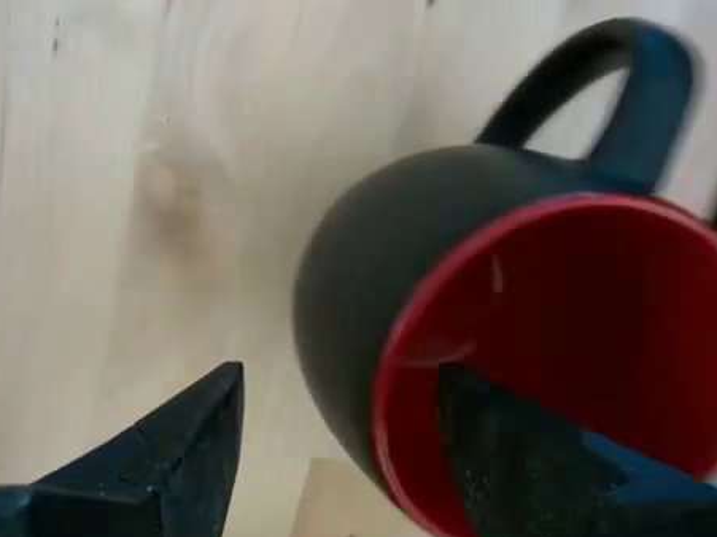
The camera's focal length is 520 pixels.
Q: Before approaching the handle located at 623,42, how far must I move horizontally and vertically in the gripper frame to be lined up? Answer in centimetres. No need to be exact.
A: right 7 centimetres / up 7 centimetres
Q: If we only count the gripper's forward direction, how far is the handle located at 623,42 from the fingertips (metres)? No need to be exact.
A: 0.04 metres
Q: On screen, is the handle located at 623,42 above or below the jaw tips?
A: above
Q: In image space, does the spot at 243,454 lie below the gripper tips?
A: yes
